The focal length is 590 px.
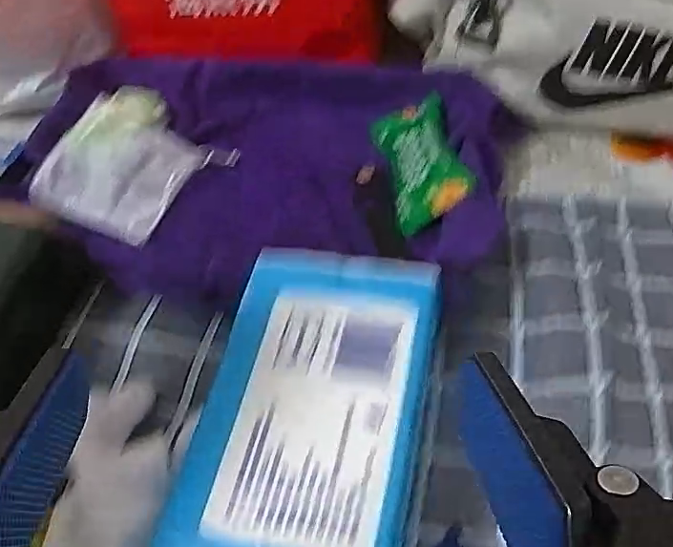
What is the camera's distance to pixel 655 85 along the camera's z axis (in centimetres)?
36.8

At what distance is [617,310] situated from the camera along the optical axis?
31.4cm

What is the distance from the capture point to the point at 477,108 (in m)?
0.385

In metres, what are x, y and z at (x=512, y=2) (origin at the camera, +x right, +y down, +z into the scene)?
(0.129, -0.187, 0.372)

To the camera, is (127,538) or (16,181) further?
(16,181)

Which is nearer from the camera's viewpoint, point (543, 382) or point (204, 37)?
point (543, 382)

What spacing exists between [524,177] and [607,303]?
12.1 centimetres

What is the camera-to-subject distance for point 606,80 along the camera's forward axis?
0.377 meters

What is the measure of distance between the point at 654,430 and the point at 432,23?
1.089 ft

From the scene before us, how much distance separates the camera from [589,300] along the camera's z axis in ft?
1.030

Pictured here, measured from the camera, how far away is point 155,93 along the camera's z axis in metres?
0.454

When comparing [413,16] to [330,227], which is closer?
[330,227]

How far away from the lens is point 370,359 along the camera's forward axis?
0.809ft

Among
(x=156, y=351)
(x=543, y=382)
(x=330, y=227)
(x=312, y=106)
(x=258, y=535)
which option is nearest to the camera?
(x=258, y=535)

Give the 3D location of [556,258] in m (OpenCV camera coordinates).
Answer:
(0.133, -0.007, 0.340)

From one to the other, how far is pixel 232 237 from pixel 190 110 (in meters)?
0.145

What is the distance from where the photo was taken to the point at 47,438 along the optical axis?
0.088 m

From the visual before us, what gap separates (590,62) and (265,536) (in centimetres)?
36.1

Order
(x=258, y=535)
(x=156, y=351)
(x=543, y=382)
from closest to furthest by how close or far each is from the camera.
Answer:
(x=258, y=535) < (x=543, y=382) < (x=156, y=351)

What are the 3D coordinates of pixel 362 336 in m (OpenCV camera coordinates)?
(0.011, 0.027, 0.253)

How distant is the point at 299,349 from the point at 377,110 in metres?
0.252

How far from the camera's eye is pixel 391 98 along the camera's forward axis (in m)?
0.435

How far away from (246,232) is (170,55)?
0.213 meters
